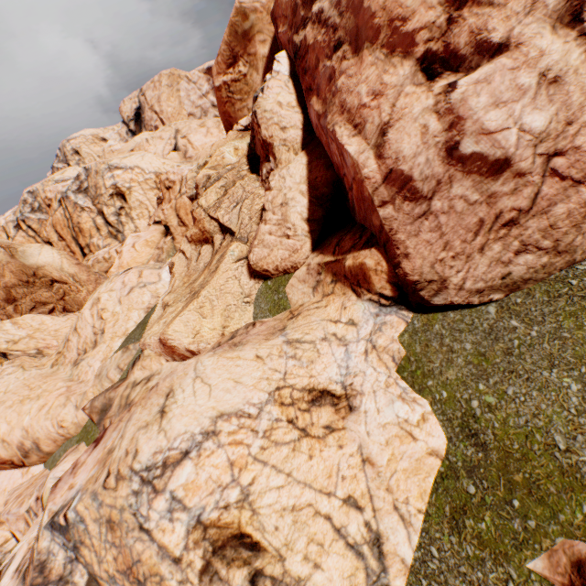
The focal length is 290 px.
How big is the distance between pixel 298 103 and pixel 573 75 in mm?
4893

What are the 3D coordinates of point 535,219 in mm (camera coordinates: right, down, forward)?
(2801, -852, 3389)

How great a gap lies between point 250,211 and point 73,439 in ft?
28.0

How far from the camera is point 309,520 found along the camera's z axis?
331 centimetres

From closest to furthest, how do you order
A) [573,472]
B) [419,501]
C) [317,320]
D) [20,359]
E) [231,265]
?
1. [573,472]
2. [419,501]
3. [317,320]
4. [231,265]
5. [20,359]

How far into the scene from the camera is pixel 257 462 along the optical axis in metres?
3.29

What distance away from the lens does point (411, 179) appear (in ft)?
12.4

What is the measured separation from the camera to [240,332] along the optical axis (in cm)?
616

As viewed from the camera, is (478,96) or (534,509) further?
(478,96)

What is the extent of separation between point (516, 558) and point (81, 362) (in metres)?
12.2

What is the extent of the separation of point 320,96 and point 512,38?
3134mm

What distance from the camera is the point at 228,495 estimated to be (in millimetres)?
3113

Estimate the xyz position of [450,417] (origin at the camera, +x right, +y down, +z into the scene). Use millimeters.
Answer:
(1937, 1533, 3594)

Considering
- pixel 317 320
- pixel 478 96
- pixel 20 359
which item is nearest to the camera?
pixel 478 96

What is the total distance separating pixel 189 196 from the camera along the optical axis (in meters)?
9.05

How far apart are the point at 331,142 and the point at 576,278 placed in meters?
3.90

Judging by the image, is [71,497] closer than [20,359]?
Yes

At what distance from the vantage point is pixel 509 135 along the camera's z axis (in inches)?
126

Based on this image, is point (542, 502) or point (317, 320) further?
point (317, 320)

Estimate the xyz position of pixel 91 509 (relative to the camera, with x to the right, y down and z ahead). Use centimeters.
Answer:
(-220, 235, 319)

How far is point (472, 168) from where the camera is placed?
3463 mm

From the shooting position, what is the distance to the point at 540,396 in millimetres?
3090

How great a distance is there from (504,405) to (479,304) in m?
1.24
